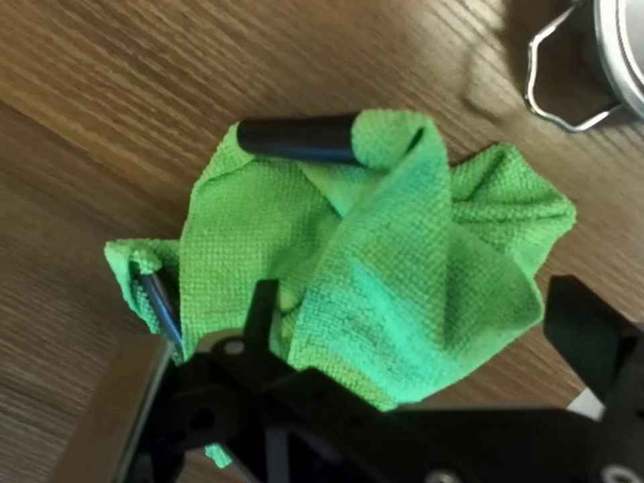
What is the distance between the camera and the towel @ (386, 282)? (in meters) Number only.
0.13
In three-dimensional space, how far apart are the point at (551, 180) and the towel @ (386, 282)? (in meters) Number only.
0.09
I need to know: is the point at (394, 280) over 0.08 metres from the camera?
yep
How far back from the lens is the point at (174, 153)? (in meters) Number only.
0.18
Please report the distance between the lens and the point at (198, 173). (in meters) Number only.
0.18
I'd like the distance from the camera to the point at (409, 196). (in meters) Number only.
0.13
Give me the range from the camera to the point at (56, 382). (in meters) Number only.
0.20
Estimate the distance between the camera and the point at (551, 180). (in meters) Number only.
0.18
